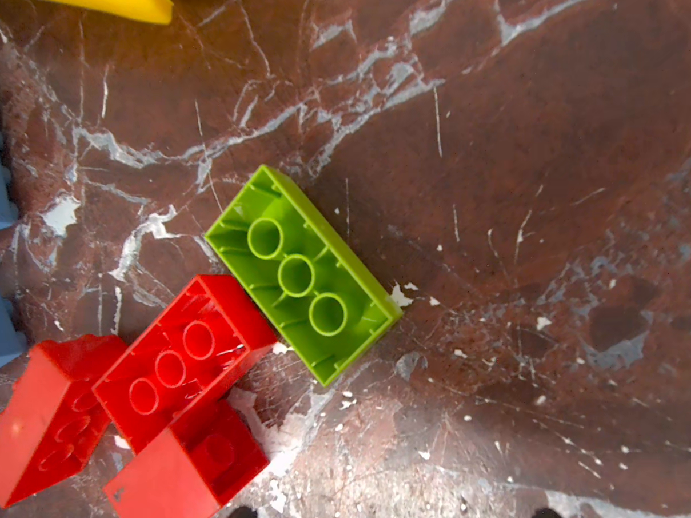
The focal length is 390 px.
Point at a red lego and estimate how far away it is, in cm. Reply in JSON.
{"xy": [50, 426], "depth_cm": 14.7}
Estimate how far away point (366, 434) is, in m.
0.149
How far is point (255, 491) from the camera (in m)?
0.162
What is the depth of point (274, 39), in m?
0.146
